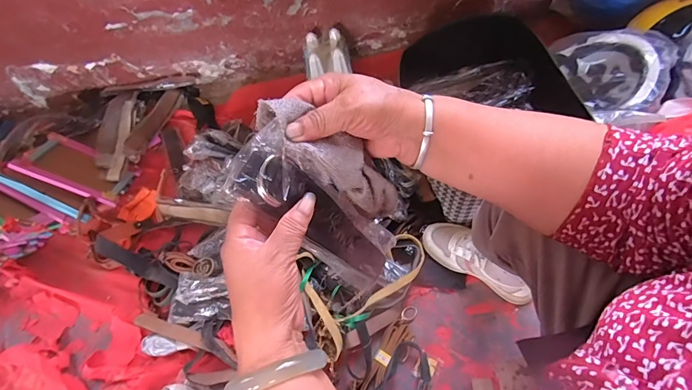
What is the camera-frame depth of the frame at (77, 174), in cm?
91.7
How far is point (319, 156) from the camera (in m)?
0.302
